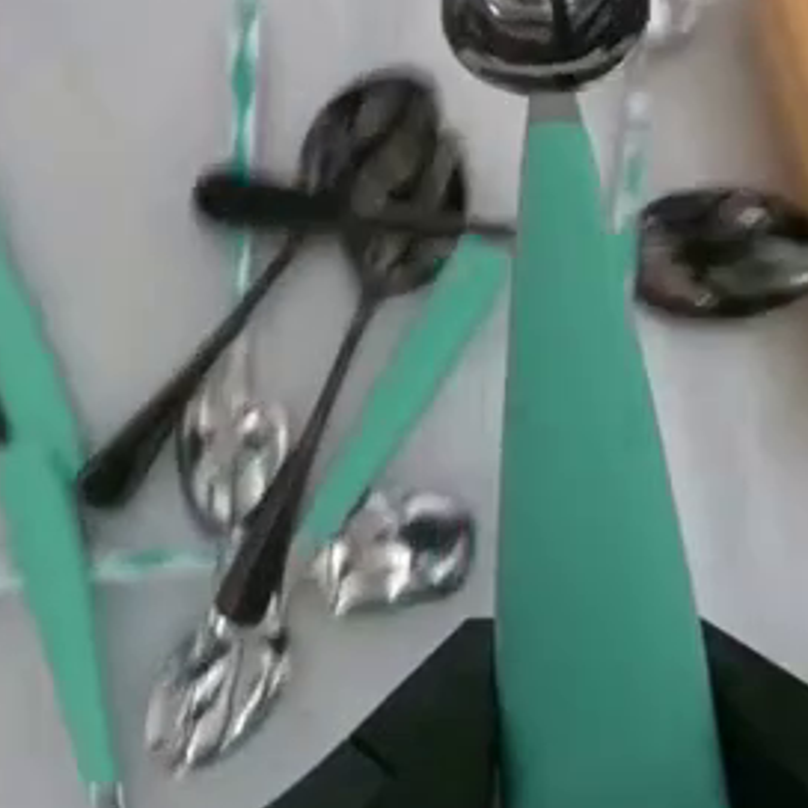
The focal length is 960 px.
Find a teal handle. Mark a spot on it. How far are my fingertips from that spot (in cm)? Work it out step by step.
Where the fingertips would meet: pixel (576, 654), depth ≈ 10.9 cm
Teal handle: pixel (458, 307), depth ≈ 31.0 cm
Forward = object depth − fingertip depth = 31.0 − 10.9 = 20.1 cm
Right of the fingertips ≈ -1.8 cm
Down from the fingertips ≈ -7.7 cm
Straight-line distance = √(forward² + right² + down²) = √(20.1² + (-1.8)² + (-7.7)²) = 21.6 cm
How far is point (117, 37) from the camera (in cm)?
32.0
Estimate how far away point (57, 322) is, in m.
0.32
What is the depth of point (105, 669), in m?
0.31
